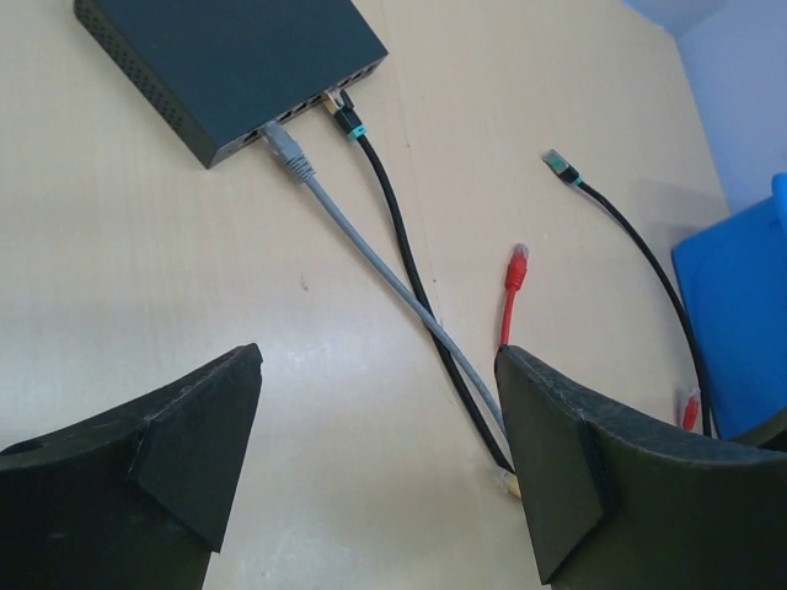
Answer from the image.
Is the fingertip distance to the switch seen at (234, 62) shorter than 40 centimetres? Yes
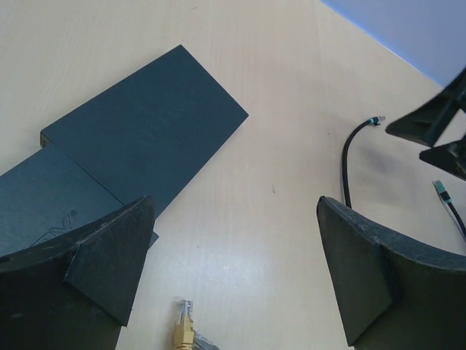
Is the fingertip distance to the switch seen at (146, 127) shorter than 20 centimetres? Yes
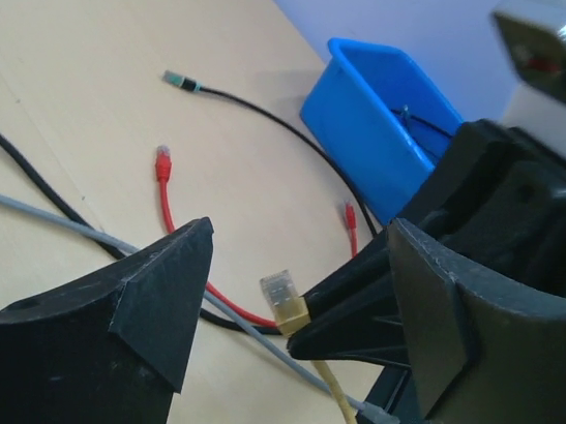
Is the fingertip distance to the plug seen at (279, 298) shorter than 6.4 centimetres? Yes
